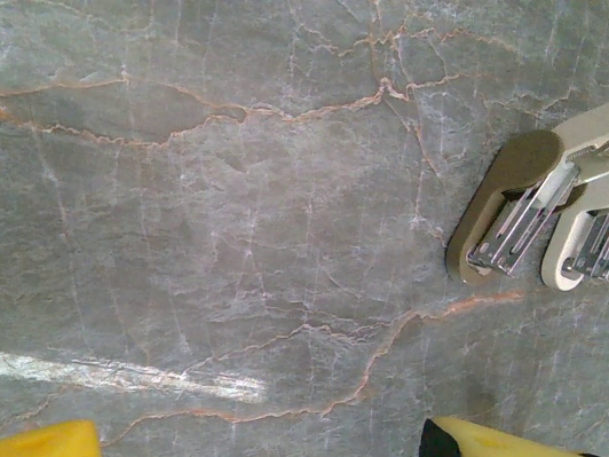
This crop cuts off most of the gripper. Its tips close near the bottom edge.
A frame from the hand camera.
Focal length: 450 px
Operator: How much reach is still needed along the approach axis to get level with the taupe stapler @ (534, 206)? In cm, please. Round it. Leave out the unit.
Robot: 11
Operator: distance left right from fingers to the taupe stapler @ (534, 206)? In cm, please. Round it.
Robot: right 11
